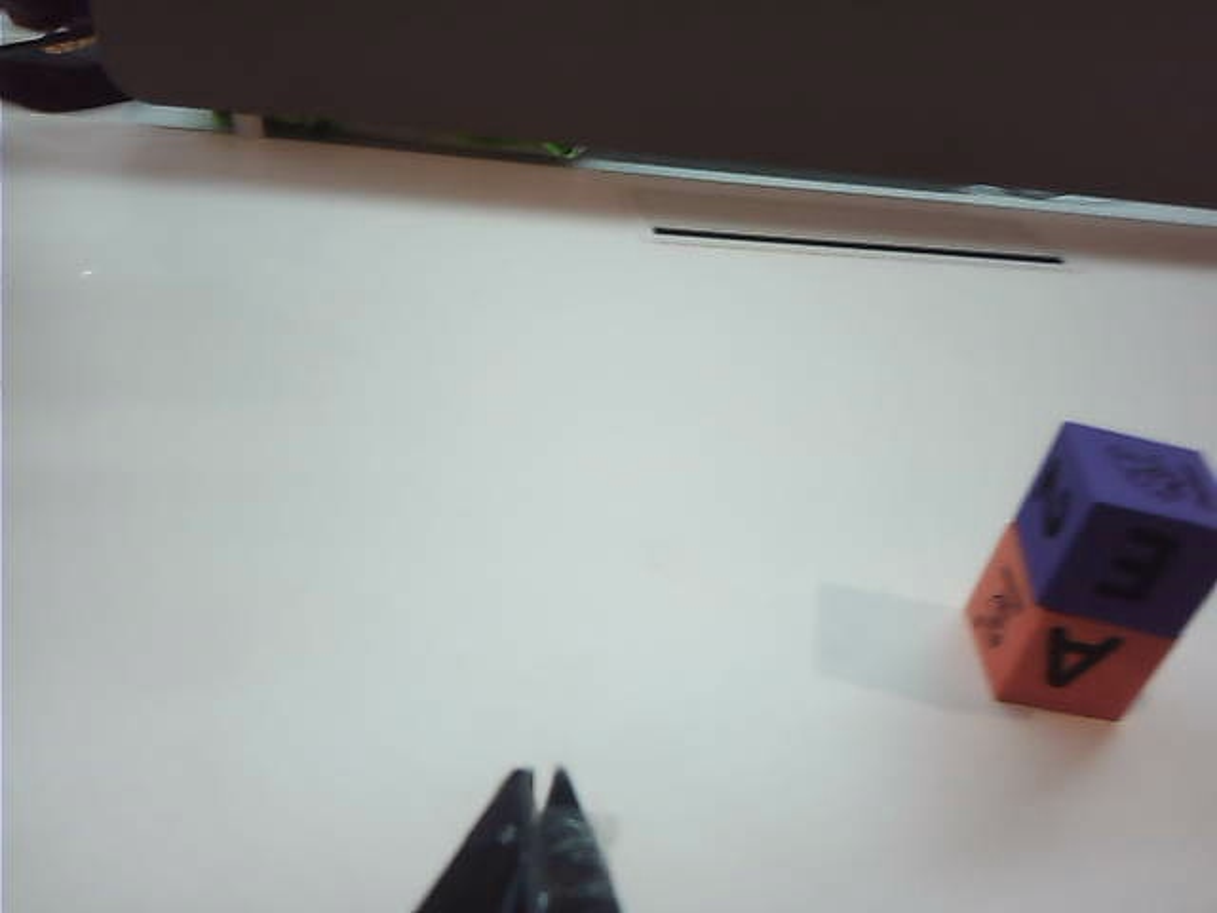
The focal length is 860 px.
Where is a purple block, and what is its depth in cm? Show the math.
Position in the image: (1120, 527)
Endpoints: (1100, 619), (1141, 439)
Span in the image = sqrt((1141 - 1100)**2 + (619 - 439)**2) = 185 px
True span ~ 6.7 cm
Depth = focal length * true span / span in the image = 860 * 6.7 / 185 = 31.1 cm
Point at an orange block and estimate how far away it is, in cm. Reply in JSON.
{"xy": [1056, 641], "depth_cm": 32.1}
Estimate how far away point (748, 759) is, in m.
0.302
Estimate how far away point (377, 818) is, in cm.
26.5
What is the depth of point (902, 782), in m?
0.304
